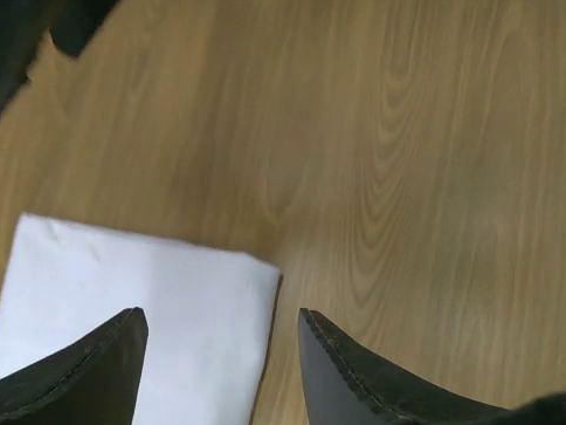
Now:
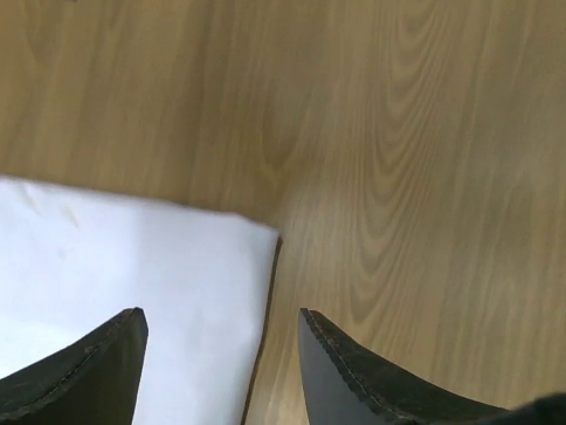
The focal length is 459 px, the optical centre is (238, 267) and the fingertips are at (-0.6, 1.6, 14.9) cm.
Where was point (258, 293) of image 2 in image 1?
[262, 323]
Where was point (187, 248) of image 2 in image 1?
[199, 282]
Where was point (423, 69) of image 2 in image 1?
[404, 134]
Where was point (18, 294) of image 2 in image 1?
[40, 321]
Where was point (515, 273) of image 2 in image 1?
[484, 308]
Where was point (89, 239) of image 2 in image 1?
[109, 272]
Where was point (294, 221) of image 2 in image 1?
[293, 261]
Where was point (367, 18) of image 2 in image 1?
[357, 90]
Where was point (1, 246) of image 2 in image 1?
[26, 277]
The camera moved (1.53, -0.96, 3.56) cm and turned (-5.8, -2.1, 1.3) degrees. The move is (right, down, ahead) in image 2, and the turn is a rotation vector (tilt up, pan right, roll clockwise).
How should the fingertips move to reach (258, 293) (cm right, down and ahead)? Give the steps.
In image 1: (262, 323)
Lens distortion: small
With the camera's turn undone = (262, 323) rotated by (5.8, 2.1, -1.3) degrees = (279, 276)
Parallax in x = 279 - 258 = 21 px
Pixels from centre = 279 - 238 = 41 px
Depth = (focal length × move right - pixels from centre × move ahead) / parallax = (459 × 1.53 - 41 × 3.56) / 21 = (702.27 - 145.96) / 21 = 556.31 / 21 = 26.5 cm
Right of the camera = (x - centre x) × depth / focal length = (258 - 238) × 26.5 / 459 = 1.2 cm
Down from the camera = (y - centre y) × depth / focal length = (293 - 267) × 26.5 / 459 = 1.5 cm
From the fingertips = (right, down, depth) - fingertips = (1.2, 1.5, 26.5) - (-0.6, 1.6, 14.9) = (1.8, -0.1, 11.6) cm
Would closing now pinch that exact spot? no
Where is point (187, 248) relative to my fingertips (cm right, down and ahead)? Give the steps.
In image 1: (199, 282)
Lens distortion: small
With the camera's turn undone = (199, 282) rotated by (5.8, 2.1, -1.3) degrees = (216, 236)
Parallax in x = 216 - 187 = 29 px
Pixels from centre = 216 - 238 = -22 px
Depth = (focal length × move right - pixels from centre × move ahead) / parallax = (459 × 1.53 - (-22) × 3.56) / 29 = (702.27 - (-78.32)) / 29 = 780.59 / 29 = 26.9 cm
Right of the camera = (x - centre x) × depth / focal length = (187 - 238) × 26.9 / 459 = -3.0 cm
Down from the camera = (y - centre y) × depth / focal length = (248 - 267) × 26.9 / 459 = -1.1 cm
From the fingertips = (right, down, depth) - fingertips = (-3.0, -1.1, 26.9) - (-0.6, 1.6, 14.9) = (-2.4, -2.7, 12.0) cm
Would closing now pinch that exact spot? no
